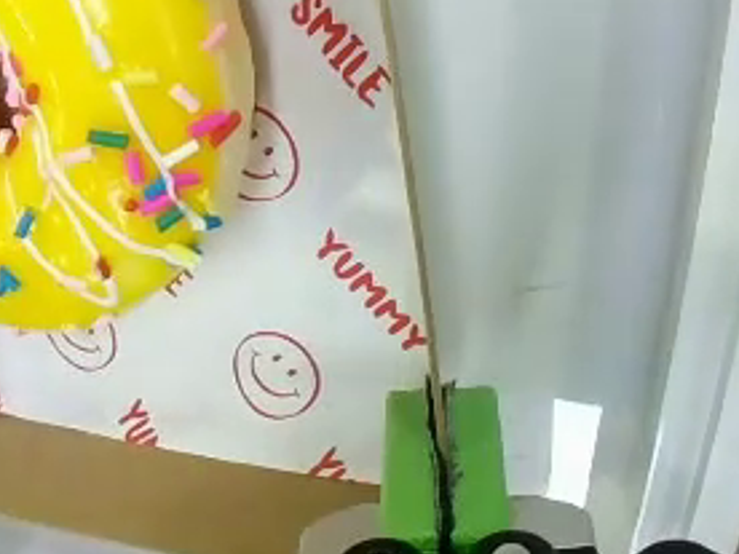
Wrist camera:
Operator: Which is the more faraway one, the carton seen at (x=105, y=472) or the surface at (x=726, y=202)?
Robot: the carton seen at (x=105, y=472)
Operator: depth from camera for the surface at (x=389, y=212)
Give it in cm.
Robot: 16.3 cm
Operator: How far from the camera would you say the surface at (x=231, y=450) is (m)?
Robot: 0.191 m
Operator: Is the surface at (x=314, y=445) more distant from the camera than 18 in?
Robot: no
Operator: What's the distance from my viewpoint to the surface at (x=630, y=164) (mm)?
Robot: 150 mm
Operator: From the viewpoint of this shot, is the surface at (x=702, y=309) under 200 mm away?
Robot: yes
